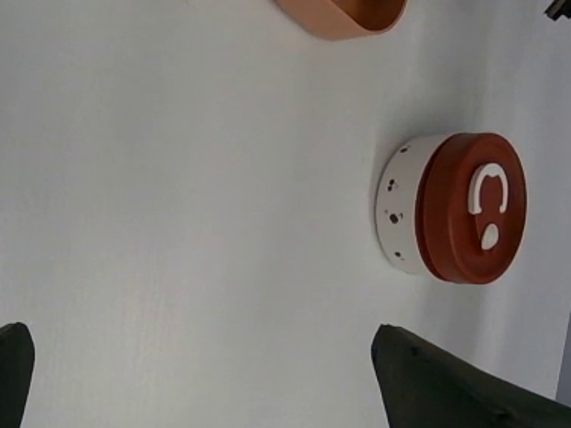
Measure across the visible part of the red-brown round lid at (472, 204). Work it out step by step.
Actual size ≈ 10.7 cm
Edges: (468, 281), (476, 135)
Size in pixels = √((476 − 468)² + (281 − 135)²) = 146 px
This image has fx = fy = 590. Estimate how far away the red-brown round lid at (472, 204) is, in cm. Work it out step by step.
Distance = focal length × actual size / size in pixels = 590 × 10.7 / 146 = 43.2 cm
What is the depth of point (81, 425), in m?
0.330
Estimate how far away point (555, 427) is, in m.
0.084
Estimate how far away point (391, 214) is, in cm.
44.4
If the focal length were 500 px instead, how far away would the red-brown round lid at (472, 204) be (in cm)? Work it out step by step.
Distance = focal length × actual size / size in pixels = 500 × 10.7 / 146 = 36.6 cm
